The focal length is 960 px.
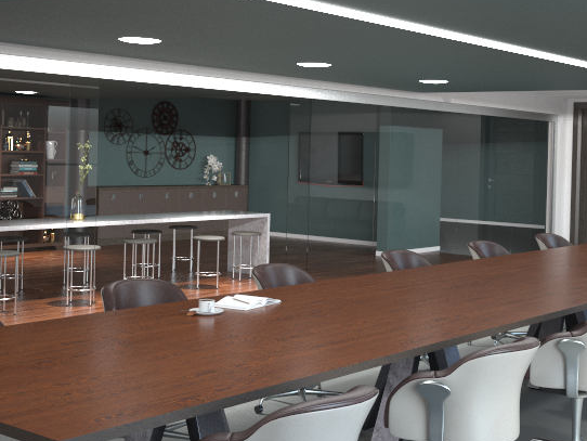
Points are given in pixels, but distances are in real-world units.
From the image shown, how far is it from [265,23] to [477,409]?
7.61 ft

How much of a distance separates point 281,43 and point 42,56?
5.73 feet

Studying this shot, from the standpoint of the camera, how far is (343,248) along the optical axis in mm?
9101

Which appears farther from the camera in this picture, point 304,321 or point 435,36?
point 435,36

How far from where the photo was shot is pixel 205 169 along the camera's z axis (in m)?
15.4

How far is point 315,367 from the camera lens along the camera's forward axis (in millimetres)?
3134

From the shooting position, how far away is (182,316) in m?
4.05

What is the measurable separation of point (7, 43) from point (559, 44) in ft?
11.3

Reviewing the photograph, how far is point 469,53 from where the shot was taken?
5800 millimetres

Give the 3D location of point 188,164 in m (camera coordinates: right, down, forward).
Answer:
(-1.65, -0.90, 15.43)

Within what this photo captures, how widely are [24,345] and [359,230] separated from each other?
6.03 meters

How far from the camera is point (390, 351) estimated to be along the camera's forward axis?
339 centimetres

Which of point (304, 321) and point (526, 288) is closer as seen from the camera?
point (304, 321)

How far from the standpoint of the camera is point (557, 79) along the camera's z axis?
7.49 meters

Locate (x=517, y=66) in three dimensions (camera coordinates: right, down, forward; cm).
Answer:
(155, -107, 653)

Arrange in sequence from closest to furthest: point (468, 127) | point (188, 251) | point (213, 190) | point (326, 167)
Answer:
point (326, 167) → point (468, 127) → point (188, 251) → point (213, 190)

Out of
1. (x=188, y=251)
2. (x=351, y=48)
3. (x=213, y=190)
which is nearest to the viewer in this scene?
(x=351, y=48)

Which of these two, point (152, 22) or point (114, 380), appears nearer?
point (114, 380)

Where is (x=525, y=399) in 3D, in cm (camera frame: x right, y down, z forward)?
(135, 104, 555)

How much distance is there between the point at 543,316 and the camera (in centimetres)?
422

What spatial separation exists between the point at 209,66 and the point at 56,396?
4.95 metres

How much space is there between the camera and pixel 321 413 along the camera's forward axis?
2.50 meters

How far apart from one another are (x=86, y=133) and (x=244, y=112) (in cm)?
922
